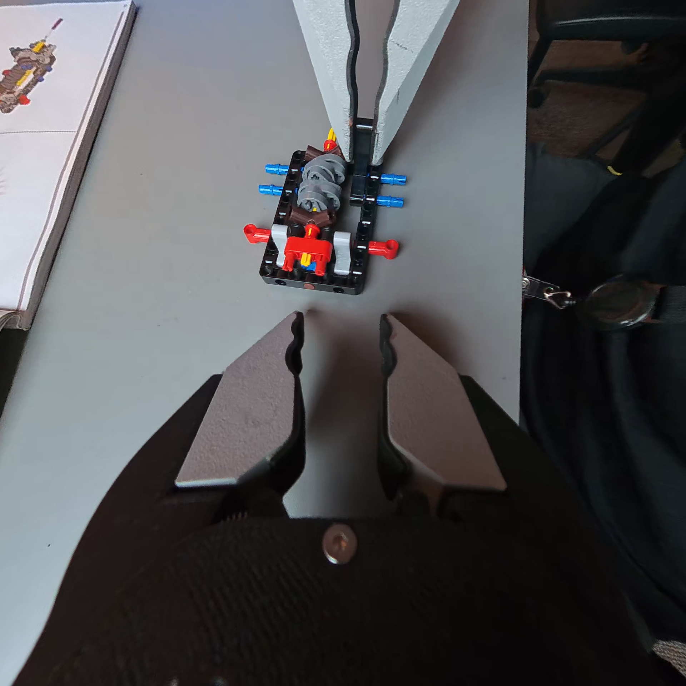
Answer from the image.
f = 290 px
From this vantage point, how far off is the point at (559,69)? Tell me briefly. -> Approximately 37.6 in.
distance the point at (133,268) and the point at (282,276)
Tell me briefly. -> Looks like 3.8 in.
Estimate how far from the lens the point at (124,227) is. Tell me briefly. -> Roughly 7.1 in from the viewpoint.
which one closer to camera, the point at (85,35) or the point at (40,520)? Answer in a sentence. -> The point at (40,520) is closer to the camera.
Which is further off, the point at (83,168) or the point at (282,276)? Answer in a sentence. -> The point at (83,168) lies farther out.
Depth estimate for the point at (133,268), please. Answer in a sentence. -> The depth is 6.8 in.
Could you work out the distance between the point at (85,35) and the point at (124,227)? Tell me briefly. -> Estimated: 7.1 in.
